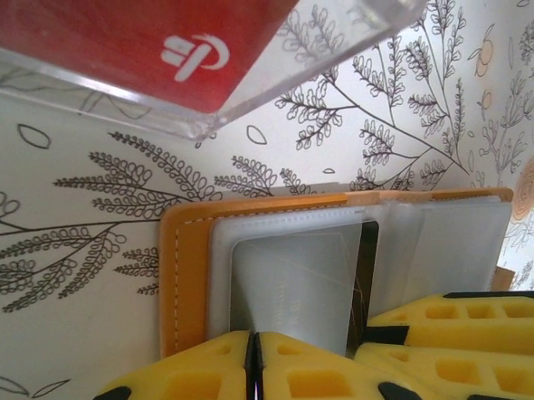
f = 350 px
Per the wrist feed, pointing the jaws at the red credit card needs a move up.
